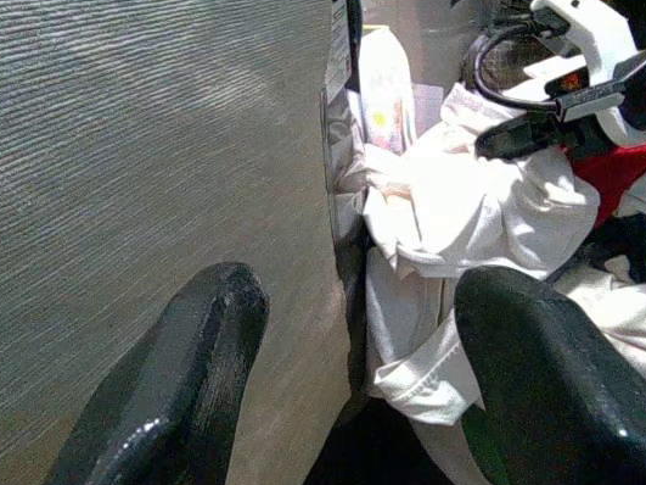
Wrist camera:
(1) Estimate depth: the spot at [275, 128]. Answer in cm.
Solution: 25.0 centimetres
(2) Which of the spot at [309, 106] or the spot at [49, 375] is the shorter distance from the camera?
Solution: The spot at [49, 375]
(3) How far off is the spot at [443, 307] from whoever took this picture? Answer in cm.
Solution: 44.8 centimetres
(4) depth of the spot at [159, 6]
Answer in cm.
Solution: 16.5 centimetres
(5) Which of the spot at [630, 66] and the spot at [12, 171] is at the front, depth-wise?
Solution: The spot at [12, 171]
